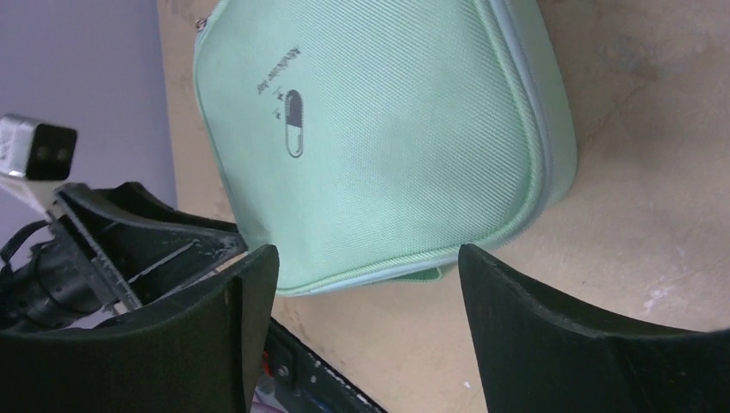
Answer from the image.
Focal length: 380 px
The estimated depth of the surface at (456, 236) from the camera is 175 millimeters.
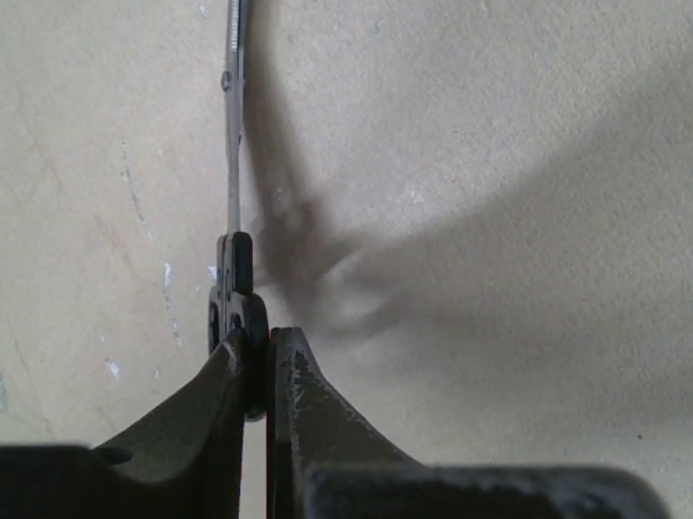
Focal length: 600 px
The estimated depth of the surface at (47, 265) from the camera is 231 millimeters.
